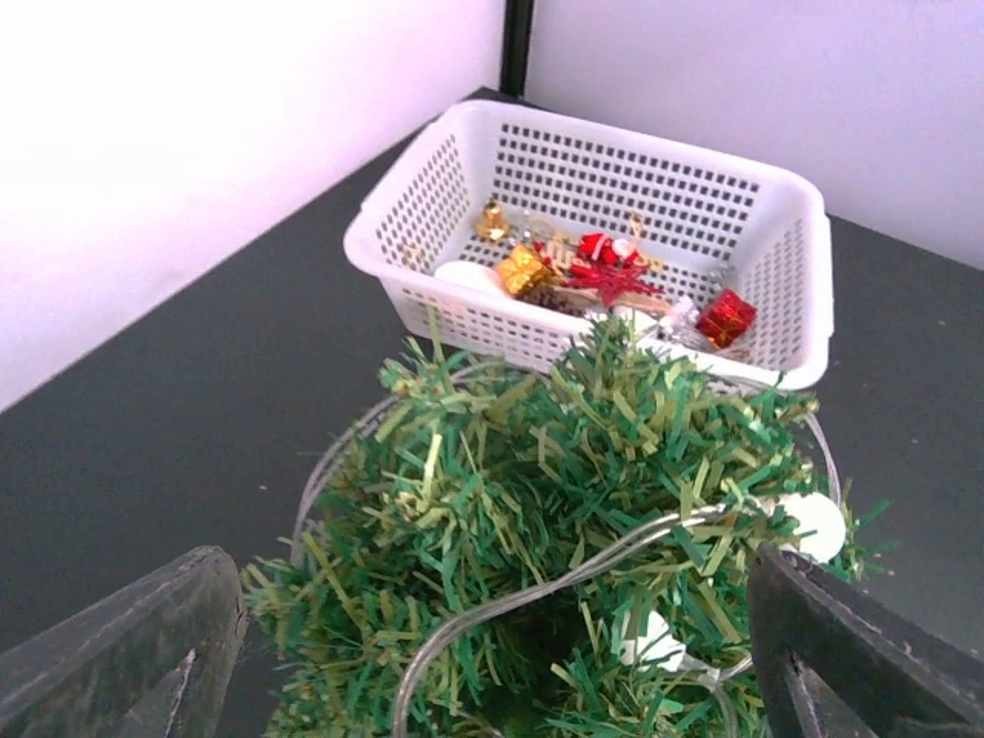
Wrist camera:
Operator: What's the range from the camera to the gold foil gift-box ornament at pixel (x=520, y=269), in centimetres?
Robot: 51.4 cm
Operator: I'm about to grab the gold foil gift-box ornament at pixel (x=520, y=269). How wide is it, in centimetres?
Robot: 3.5 cm
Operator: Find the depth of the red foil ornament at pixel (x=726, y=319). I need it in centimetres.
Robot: 50.1 cm
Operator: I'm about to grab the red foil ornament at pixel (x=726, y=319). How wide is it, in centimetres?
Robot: 4.0 cm
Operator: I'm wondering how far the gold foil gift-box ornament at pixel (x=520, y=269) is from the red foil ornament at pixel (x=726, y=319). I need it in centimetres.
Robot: 17.6 cm
